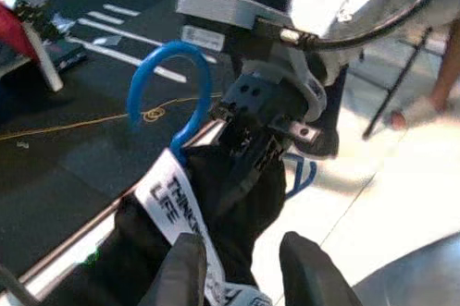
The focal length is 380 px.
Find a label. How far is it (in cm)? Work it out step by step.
Location: (211, 40)
Endpoints: (182, 32), (223, 43)
Size in pixels = √((223 - 182)² + (43 - 32)²) = 42 px
Real size ≈ 2.7 cm
Distance from the camera = focal length · real size / size in pixels = 380 · 2.7 / 42 = 24.4 cm
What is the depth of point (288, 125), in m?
0.25
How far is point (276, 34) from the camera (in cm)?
21.5
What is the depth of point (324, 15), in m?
0.25
